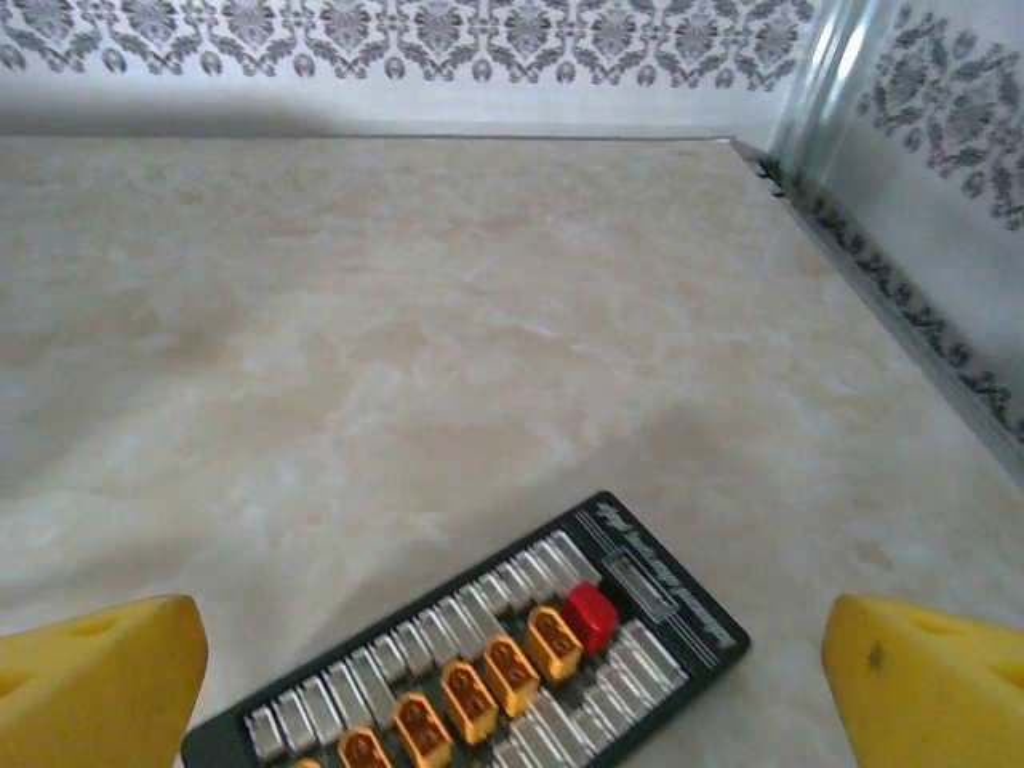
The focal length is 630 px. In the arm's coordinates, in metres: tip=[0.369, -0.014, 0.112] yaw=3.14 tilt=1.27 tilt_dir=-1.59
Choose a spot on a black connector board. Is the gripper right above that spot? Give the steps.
Black connector board: at (480, 656)
Going straight down, the gripper lands: below the image
Gap right in the image ≈ -0.008 m
Gap up in the image ≈ 0.031 m
Image right, in the arm's axes = (cos(yaw), sin(yaw)) = (cos(3.14), sin(3.14)) = (-1.000, 0.002)
Image up, in the arm's axes = (-sin(yaw), cos(yaw)) = (-0.002, -1.000)
Move = gap right * image right + gap up * image up = -0.008 * (-1.000, 0.002) + 0.031 * (-0.002, -1.000) = (0.008, -0.031) m
New position = tip + move = (0.369, -0.014) + (0.008, -0.031) = (0.377, -0.045) m
Distance to move = sqrt(0.008^2 + (-0.031)^2) = 0.032 m
Lined up (within 0.02 m)? 0.032 >= 0.02, so no
